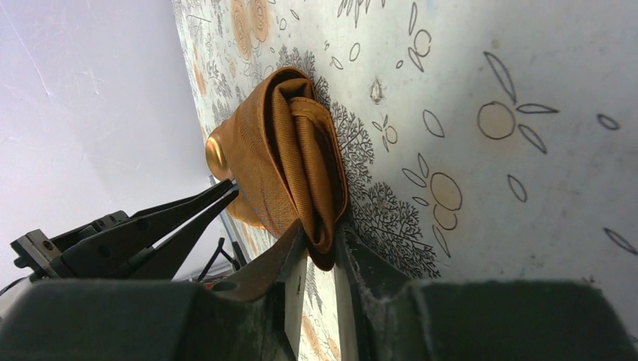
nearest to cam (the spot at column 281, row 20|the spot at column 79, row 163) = spot at column 281, row 20
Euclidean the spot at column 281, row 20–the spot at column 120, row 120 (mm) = 555
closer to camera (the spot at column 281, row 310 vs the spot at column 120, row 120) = spot at column 281, row 310
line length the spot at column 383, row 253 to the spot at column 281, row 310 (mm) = 61
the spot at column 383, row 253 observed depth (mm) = 124
